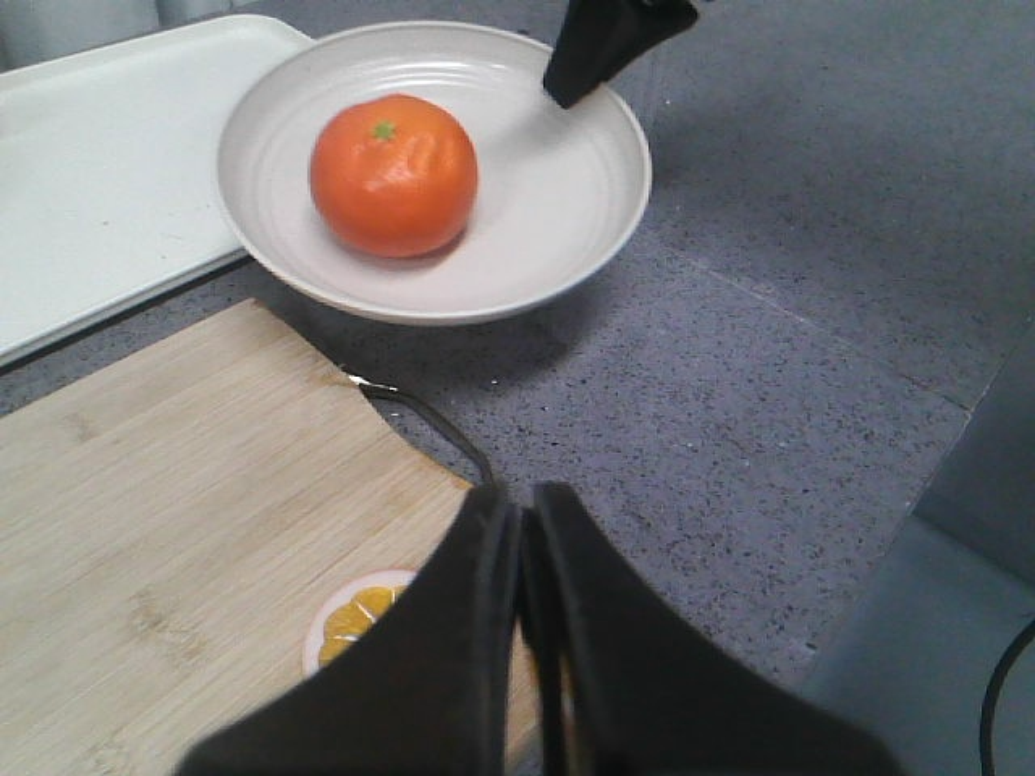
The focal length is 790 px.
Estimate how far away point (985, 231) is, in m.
0.503
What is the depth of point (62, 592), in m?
0.278
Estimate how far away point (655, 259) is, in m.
0.462
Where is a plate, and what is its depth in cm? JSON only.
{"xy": [550, 212], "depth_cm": 38.5}
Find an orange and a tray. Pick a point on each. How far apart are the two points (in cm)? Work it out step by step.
Orange: at (395, 173), depth ~ 32.9 cm
Tray: at (96, 178), depth ~ 47.3 cm
Difference in the image plane ~ 20.1 cm
Depth difference = 47.3 - 32.9 = 14.4 cm
Distance = sqrt(difference in the image plane**2 + depth difference**2) = sqrt(20.1**2 + 14.4**2) = 24.7 cm
